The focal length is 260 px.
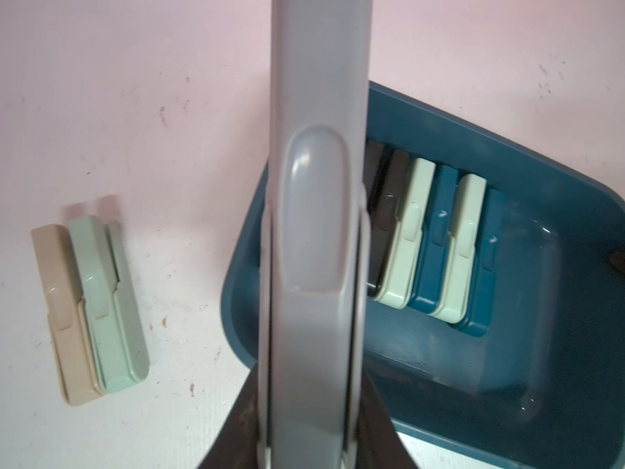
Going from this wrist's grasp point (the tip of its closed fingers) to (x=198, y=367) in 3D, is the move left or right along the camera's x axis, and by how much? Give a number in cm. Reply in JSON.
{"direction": "left", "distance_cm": 10.2}

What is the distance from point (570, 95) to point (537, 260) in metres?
0.227

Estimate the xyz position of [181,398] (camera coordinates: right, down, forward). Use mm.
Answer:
(-120, 141, 235)

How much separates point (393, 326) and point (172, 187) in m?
0.266

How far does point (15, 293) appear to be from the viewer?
22.3 centimetres

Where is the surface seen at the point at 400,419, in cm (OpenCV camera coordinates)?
(6.2, 12.3, 19.2)

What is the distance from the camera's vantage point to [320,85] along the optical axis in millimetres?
62

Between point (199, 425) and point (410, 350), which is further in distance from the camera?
point (410, 350)

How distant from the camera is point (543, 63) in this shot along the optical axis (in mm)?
374

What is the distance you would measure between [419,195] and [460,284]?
8.9 cm

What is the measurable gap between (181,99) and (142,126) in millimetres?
49

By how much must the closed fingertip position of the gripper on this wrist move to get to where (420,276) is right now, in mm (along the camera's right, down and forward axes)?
(107, -12, 159)

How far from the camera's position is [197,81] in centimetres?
28.5

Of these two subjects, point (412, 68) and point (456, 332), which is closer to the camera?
point (456, 332)

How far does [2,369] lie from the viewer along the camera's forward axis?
21.3 cm

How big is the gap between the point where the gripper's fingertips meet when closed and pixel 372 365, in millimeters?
199

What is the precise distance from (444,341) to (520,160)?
184 millimetres

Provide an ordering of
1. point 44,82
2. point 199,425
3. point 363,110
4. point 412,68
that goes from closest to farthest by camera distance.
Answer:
1. point 363,110
2. point 199,425
3. point 44,82
4. point 412,68

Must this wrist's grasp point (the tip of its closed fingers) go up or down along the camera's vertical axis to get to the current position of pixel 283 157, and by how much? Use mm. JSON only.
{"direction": "up", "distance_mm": 67}

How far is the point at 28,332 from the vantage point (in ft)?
0.724

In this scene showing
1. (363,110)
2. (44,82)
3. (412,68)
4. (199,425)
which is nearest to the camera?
(363,110)

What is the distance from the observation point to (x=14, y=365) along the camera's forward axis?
0.215 metres

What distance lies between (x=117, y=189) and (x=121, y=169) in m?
0.020

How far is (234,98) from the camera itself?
0.290 metres

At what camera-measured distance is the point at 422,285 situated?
253 millimetres

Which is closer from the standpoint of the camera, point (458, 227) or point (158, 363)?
point (158, 363)

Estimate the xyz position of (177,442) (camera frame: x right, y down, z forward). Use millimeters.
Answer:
(-121, 174, 230)
